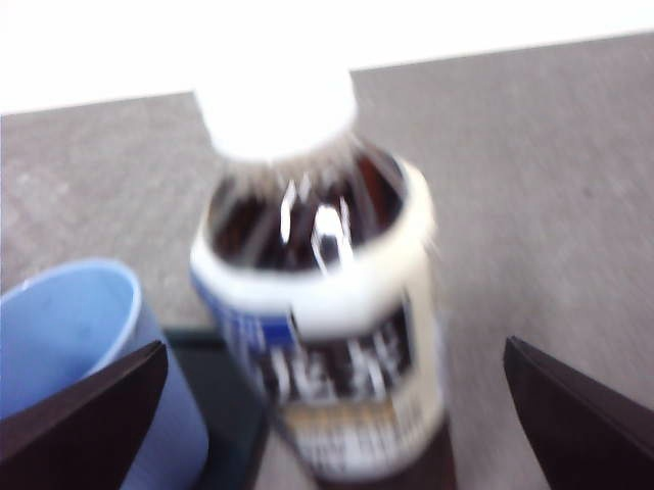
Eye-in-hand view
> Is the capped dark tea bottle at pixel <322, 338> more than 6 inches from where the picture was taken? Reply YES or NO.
NO
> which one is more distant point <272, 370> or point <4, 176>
point <4, 176>
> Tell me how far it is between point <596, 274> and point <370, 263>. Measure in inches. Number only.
9.7
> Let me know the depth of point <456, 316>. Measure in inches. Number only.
11.5
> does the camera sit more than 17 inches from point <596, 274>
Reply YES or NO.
NO
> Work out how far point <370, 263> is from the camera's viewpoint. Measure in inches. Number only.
4.2
